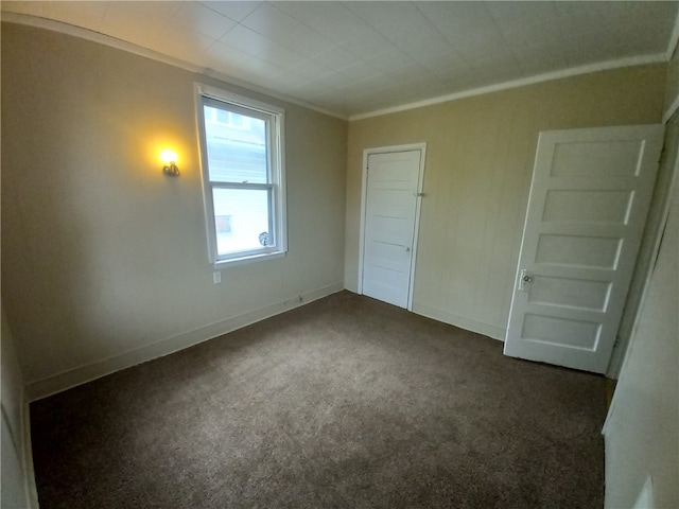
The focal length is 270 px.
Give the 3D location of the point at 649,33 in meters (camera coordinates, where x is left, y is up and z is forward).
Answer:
(-2.00, 1.43, 1.71)

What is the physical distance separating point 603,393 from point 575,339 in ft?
1.42

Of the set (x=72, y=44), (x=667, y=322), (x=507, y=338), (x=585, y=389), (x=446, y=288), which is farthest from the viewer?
(x=446, y=288)

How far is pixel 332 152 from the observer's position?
3.67 metres

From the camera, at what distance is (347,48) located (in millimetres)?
1998

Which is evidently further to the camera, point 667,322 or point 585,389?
point 585,389

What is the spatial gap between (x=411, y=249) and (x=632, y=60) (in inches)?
94.5

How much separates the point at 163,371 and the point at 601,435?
128 inches

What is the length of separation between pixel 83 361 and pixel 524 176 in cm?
417

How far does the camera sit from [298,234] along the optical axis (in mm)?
3484

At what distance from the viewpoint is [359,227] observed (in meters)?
3.97

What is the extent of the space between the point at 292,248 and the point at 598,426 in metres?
3.14

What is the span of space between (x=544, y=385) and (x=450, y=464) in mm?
1275

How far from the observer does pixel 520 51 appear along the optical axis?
2.00 metres

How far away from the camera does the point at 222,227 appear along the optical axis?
2826 mm

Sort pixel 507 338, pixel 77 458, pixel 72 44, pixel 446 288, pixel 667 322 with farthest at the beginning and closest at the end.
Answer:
pixel 446 288 > pixel 507 338 > pixel 72 44 > pixel 77 458 > pixel 667 322

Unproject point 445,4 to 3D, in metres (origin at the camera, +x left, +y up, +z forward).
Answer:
(-0.60, 1.43, 1.52)

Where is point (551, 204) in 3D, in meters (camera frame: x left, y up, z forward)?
(-1.81, 0.43, 2.27)

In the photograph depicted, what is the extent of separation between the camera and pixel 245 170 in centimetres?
292

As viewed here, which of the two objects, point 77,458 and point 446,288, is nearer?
point 77,458

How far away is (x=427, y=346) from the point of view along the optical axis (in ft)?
9.07

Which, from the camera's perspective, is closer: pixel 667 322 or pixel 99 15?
pixel 667 322

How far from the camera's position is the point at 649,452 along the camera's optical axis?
104 cm
